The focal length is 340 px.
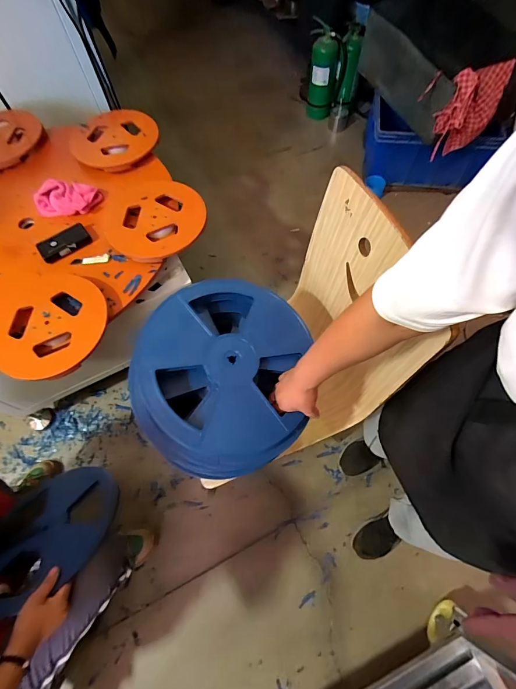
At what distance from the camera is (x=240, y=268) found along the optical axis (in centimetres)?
147.6

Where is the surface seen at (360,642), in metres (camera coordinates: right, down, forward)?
(0.279, 0.811, 0.939)

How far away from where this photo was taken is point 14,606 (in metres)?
0.62

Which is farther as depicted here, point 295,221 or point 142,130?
point 295,221

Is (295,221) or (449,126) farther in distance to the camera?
(295,221)

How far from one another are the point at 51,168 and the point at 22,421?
0.83 metres

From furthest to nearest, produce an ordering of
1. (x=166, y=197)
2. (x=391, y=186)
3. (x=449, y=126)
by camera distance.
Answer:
(x=391, y=186)
(x=449, y=126)
(x=166, y=197)

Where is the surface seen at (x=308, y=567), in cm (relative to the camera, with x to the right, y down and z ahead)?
(15.0, 65.6, 101.4)

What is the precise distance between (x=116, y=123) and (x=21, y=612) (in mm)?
1248

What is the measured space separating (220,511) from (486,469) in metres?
0.83

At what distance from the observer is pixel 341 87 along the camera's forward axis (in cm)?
158.3

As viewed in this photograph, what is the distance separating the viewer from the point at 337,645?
3.080 ft

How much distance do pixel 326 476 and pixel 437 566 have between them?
1.265 ft

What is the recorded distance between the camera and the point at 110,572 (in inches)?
27.94

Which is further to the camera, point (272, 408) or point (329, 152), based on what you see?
point (329, 152)

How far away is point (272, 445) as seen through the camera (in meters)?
0.60

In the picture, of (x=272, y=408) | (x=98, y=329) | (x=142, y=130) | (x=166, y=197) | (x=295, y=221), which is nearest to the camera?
(x=272, y=408)

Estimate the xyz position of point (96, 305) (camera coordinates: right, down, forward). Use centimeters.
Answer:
(-38.9, -9.3, 82.8)

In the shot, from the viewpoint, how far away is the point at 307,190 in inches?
64.47

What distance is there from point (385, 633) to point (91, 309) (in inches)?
45.73

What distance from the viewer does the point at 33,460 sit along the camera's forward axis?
1145mm

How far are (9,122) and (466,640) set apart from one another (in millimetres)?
1930

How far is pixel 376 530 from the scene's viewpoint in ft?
3.33
